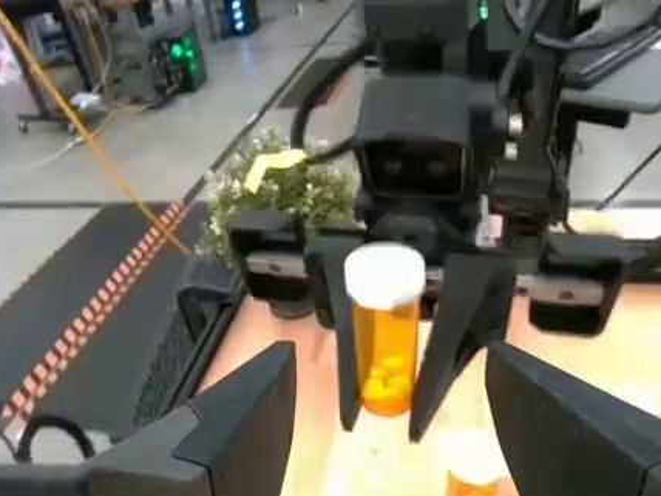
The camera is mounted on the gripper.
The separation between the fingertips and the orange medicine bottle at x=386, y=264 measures 5.8 cm.
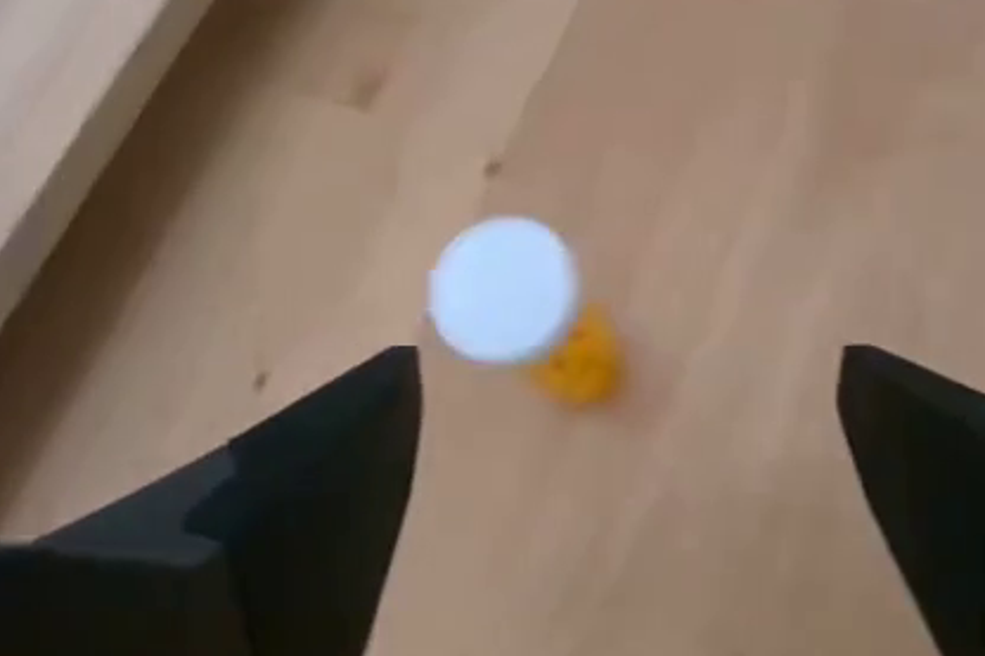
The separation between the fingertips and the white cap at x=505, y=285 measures 3.1 cm.
